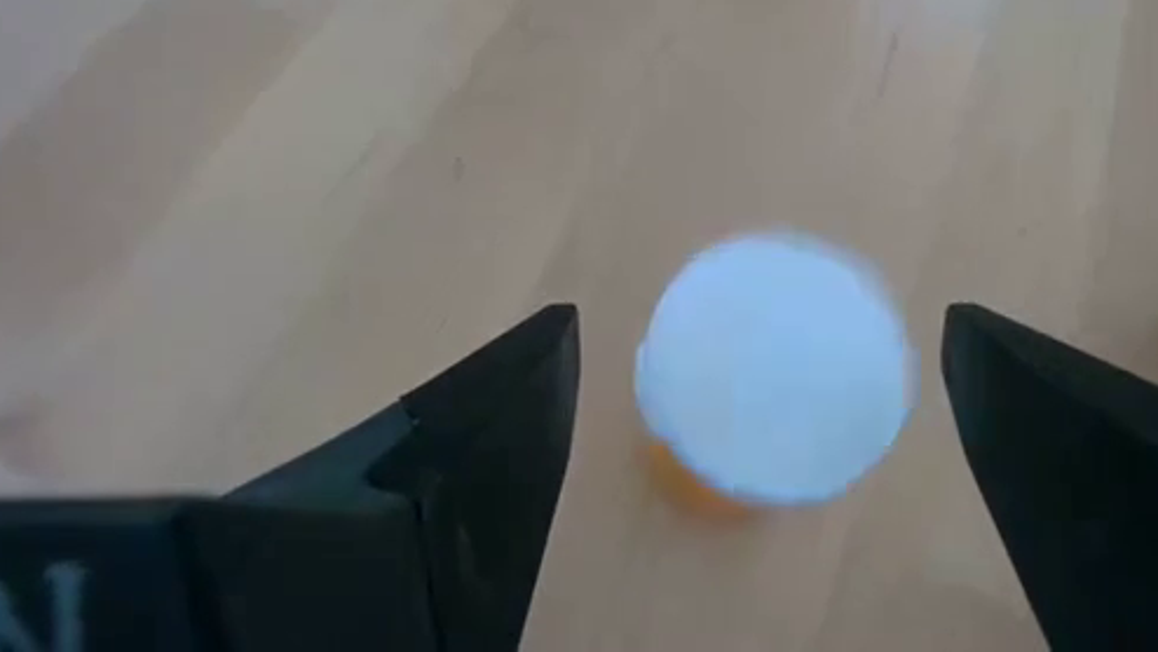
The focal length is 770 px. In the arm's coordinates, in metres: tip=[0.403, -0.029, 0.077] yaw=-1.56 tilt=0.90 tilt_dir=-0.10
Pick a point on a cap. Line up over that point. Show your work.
Cap: at (774, 364)
Going straight down, the gripper lands at: (746, 388)
Offset right in the image ≈ 0.004 m
Offset up in the image ≈ 0.004 m
Image right, in the arm's axes = (cos(yaw), sin(yaw)) = (cos(-1.56), sin(-1.56)) = (0.011, -1.000)
Image up, in the arm's axes = (-sin(yaw), cos(yaw)) = (1.000, 0.011)
Move = offset right × image right + offset up × image up = 0.004 × (0.011, -1.000) + 0.004 × (1.000, 0.011) = (0.004, -0.004) m
New position = tip + move = (0.403, -0.029) + (0.004, -0.004) = (0.407, -0.033) m
Distance to move = √(0.004² + (-0.004)²) = 0.006 m
Lined up before the move (within 0.02 m)? 0.006 < 0.02, so yes
